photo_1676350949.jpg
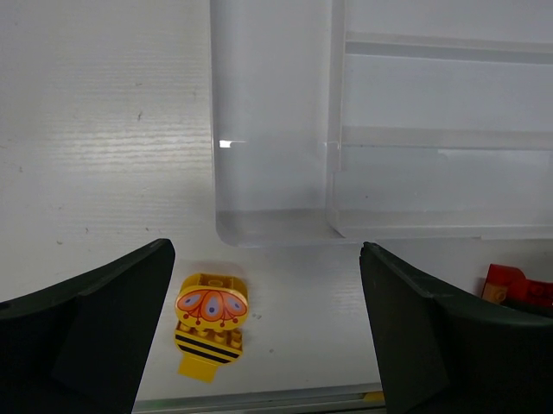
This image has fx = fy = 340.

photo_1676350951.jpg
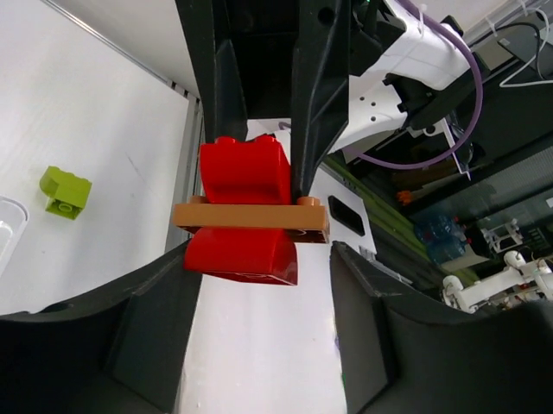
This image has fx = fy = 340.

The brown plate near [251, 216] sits 21mm from the gripper's fingertips.
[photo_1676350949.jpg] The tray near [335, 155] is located 182mm from the end effector's fingertips.
